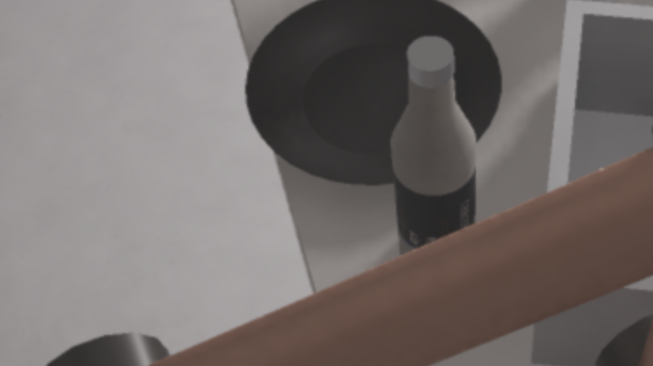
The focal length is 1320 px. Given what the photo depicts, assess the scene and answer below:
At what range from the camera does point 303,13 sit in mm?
1169

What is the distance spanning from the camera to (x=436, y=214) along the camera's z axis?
3.114ft

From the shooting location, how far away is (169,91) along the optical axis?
2241 mm

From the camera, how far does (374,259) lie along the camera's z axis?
1.040 meters

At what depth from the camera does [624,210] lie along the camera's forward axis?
56.7 cm
